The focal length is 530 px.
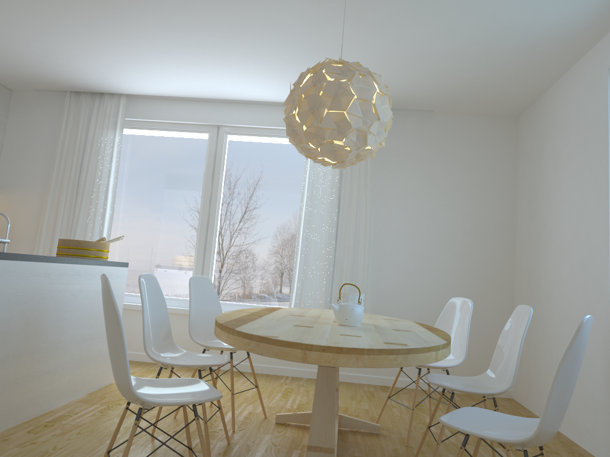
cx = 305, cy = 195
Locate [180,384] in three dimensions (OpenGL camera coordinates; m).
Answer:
(-0.52, -0.80, -2.22)

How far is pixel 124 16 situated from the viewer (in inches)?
150

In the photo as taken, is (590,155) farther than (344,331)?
Yes

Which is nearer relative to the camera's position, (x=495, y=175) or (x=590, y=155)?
(x=590, y=155)

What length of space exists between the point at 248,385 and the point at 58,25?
3.29 meters

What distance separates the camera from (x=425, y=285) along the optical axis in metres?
5.11

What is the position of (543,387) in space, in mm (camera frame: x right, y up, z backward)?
(1886, -1518, -4168)

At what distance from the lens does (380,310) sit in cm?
511

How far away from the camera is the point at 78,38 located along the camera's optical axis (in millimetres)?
4269

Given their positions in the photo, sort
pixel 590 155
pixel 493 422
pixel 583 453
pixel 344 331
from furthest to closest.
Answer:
pixel 590 155, pixel 583 453, pixel 344 331, pixel 493 422

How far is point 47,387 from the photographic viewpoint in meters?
3.25

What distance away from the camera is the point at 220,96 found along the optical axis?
5.38 m

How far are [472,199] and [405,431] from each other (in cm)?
250

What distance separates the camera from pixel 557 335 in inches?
156

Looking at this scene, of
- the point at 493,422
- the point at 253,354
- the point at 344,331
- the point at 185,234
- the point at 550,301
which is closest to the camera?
the point at 493,422

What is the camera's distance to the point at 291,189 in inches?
215

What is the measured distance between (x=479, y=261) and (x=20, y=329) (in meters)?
3.93

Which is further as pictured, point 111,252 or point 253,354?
point 111,252

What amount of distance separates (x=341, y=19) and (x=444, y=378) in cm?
237

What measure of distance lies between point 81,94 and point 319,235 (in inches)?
117

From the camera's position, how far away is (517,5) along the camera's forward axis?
10.6 ft

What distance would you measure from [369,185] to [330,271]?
3.02ft

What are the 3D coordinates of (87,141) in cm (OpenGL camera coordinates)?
(-227, 56, -552)
